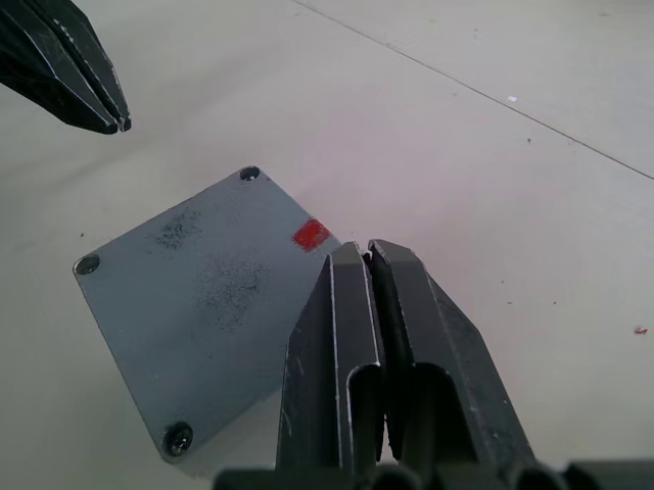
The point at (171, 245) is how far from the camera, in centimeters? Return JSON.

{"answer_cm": 13.2}

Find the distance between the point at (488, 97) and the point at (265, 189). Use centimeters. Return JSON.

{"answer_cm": 20.2}

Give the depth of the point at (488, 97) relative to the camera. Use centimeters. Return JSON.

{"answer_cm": 27.5}

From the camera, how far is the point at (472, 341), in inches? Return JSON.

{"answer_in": 2.6}

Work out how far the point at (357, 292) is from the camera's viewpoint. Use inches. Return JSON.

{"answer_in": 2.8}

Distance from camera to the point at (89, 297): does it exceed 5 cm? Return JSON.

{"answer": true}

